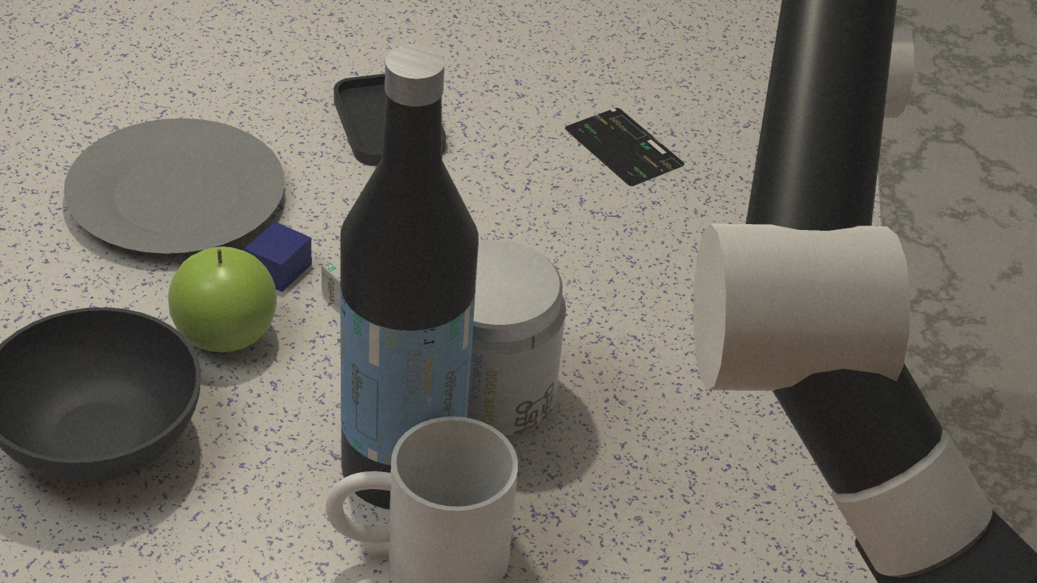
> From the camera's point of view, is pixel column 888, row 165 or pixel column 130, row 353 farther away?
Pixel column 888, row 165 is farther.
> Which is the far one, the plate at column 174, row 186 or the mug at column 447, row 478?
The farther one is the plate.
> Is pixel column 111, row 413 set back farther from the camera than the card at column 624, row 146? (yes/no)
no
